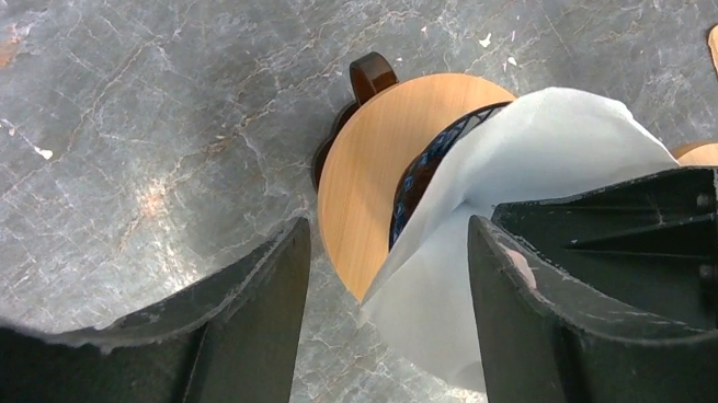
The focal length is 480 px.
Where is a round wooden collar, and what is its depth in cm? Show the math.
Position in the image: (397, 122)
Edge pixels: (325, 248), (458, 73)
Span in the image = √((458 - 325)² + (248 - 73)²) = 220 px
Physical span ≈ 9.9 cm
Distance = focal length × physical span / span in the image = 480 × 9.9 / 220 = 21.6 cm
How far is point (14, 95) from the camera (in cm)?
23.4
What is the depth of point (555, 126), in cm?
15.9
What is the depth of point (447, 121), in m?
0.22
